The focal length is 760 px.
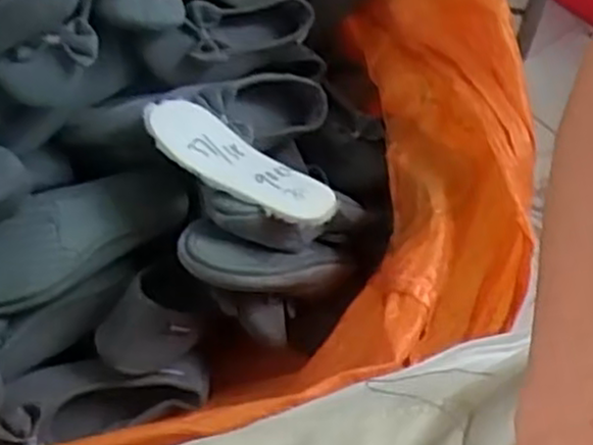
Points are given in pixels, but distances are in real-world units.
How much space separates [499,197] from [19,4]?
20.38 inches

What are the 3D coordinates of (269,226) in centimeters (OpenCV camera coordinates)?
(-2.5, 0.3, 72.1)

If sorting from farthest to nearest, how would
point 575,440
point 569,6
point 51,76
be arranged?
point 569,6
point 51,76
point 575,440

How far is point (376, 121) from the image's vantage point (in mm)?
990

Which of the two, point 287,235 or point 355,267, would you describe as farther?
point 355,267

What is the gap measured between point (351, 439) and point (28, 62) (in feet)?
1.693

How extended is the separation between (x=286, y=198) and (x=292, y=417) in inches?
14.11

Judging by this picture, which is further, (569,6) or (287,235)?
(569,6)

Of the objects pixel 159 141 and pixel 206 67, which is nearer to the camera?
pixel 159 141

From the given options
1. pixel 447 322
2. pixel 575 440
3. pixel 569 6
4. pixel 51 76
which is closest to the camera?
pixel 575 440

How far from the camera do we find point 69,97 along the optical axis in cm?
74.5

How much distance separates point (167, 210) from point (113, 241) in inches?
2.83

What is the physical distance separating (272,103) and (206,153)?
17.0 cm

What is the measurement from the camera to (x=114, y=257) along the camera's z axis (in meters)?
0.768

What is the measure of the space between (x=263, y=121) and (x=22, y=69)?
10.57 inches

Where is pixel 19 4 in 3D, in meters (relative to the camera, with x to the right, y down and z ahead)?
(-0.245, -0.193, 0.689)

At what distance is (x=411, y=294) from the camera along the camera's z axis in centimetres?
69.7

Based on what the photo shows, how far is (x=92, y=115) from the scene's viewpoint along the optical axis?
0.801 meters

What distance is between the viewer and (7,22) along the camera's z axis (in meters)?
0.696

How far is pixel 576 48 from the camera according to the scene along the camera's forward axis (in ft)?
4.445

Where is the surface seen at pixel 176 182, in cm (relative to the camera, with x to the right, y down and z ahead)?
(-12.8, -4.3, 82.0)

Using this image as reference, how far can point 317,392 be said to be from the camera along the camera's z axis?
61.1cm

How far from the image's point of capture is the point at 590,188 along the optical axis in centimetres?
31.6
